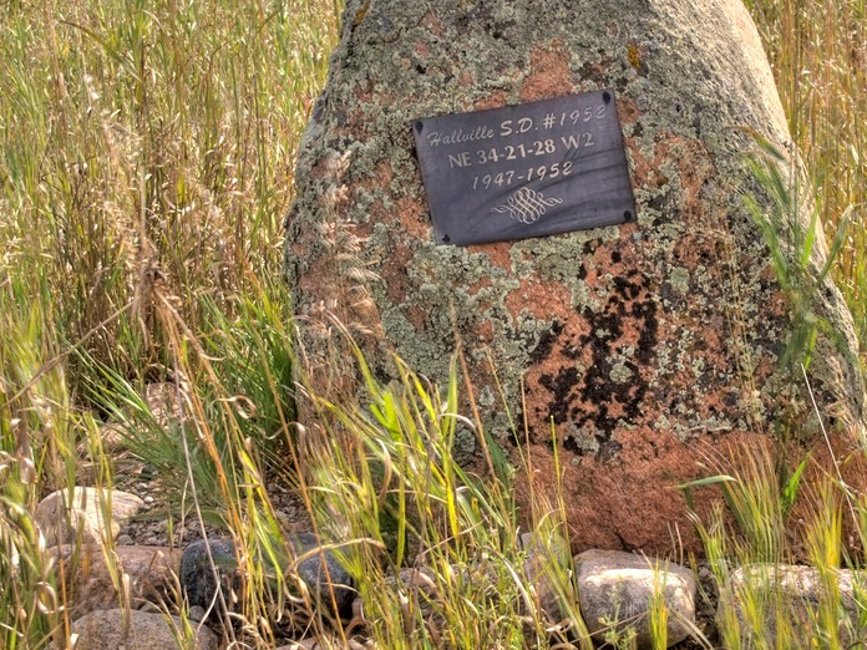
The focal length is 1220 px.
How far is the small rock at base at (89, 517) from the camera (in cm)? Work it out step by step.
Edge pixels: (33, 514), (146, 506)
Physical size ≈ 21.6 cm
Apparent size = √((146 − 33)² + (514 − 506)²) = 113 px
Depth = focal length × physical size / apparent size = 1220 × 21.6 / 113 = 233.2 cm
